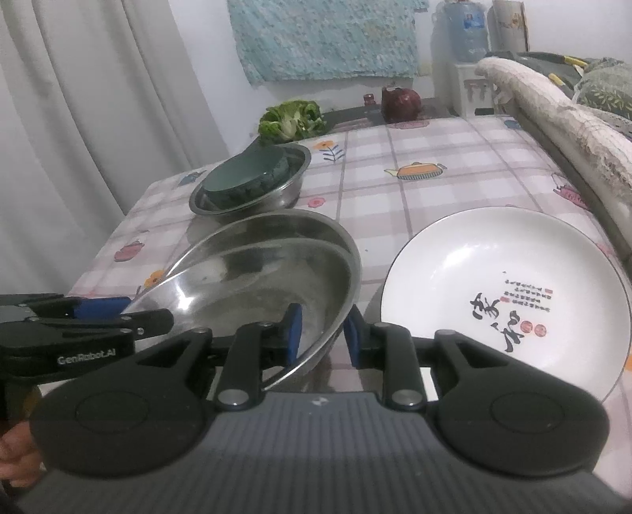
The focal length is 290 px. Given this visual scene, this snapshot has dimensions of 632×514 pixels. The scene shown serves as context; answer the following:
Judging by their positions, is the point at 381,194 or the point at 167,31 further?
the point at 167,31

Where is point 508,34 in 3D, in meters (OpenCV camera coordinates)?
(1.157, -1.269, 1.191)

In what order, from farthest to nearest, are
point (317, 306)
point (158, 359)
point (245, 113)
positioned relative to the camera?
point (245, 113)
point (317, 306)
point (158, 359)

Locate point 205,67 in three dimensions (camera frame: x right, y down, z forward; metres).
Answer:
(-0.698, -1.054, 1.477)

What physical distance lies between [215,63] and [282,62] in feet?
1.521

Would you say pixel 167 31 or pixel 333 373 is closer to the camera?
pixel 333 373

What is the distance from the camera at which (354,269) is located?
0.483ft

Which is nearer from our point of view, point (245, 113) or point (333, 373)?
point (333, 373)

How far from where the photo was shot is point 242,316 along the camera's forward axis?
18.6 cm

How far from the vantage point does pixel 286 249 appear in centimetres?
19.6

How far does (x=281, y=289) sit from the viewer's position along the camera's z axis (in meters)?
0.188

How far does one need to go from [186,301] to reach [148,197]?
0.479m

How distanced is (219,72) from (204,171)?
1470 millimetres

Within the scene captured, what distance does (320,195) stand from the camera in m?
0.364

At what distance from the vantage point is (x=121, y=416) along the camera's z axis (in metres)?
0.041

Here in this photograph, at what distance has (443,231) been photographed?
0.706 ft

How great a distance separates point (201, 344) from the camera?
0.080 m

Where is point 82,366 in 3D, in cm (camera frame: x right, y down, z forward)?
(-11.2, 5.9, 9.5)

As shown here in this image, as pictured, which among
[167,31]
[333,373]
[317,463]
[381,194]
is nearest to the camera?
[317,463]

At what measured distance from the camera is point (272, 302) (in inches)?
7.30

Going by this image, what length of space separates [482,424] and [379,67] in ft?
6.795

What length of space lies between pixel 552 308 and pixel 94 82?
5.688 feet

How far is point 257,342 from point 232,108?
79.04 inches
